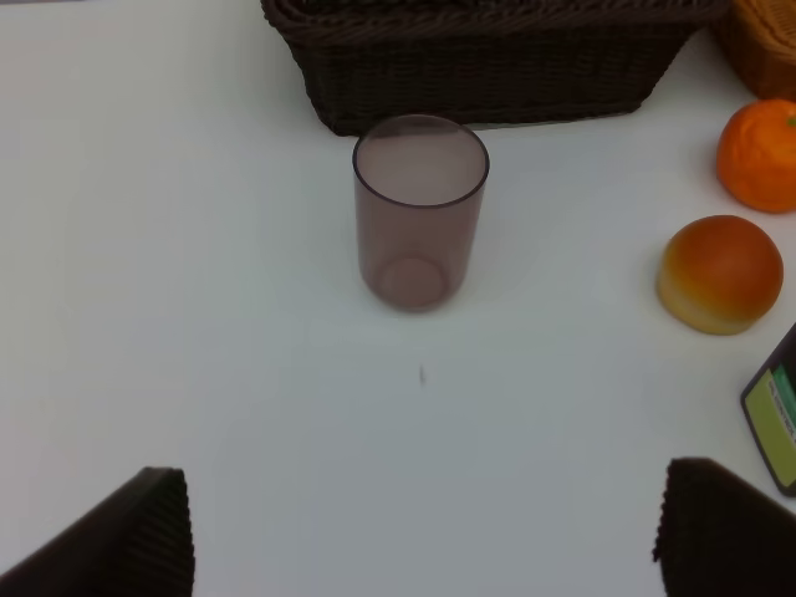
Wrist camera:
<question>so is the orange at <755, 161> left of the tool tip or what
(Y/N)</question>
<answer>N</answer>
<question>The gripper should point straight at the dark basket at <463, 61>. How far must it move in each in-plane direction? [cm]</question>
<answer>4 cm to the right, 3 cm up</answer>
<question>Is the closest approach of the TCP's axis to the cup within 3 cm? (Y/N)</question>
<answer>Y</answer>
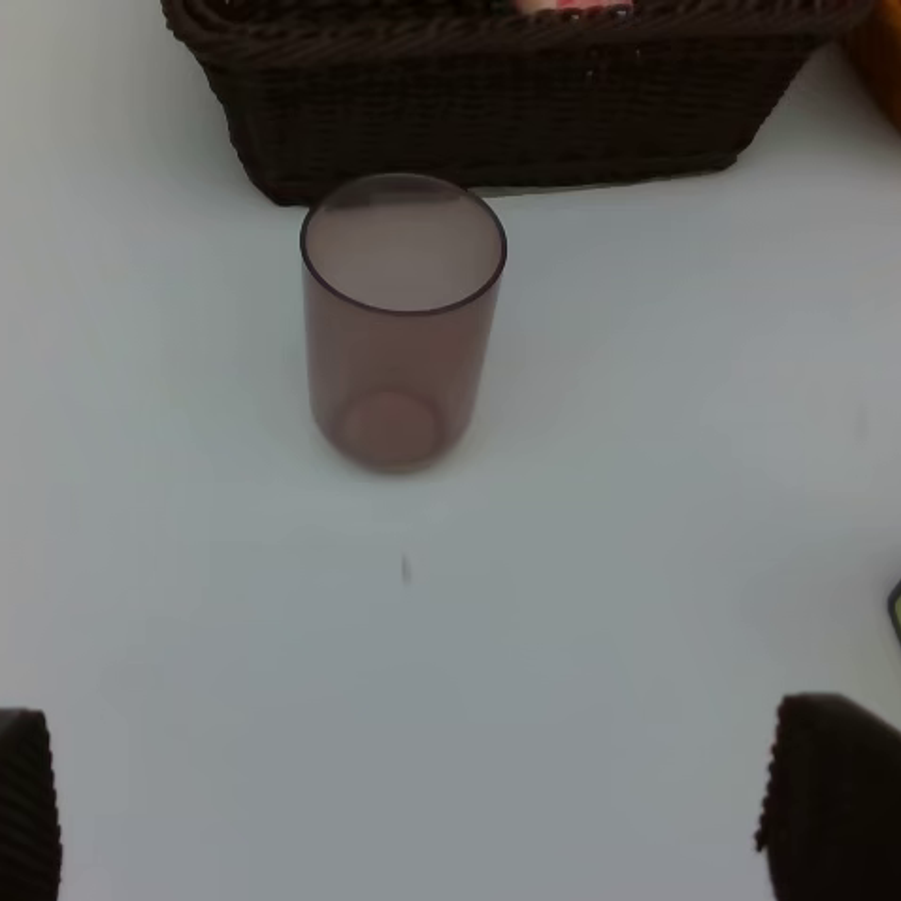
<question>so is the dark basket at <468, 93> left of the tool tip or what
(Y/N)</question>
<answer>N</answer>
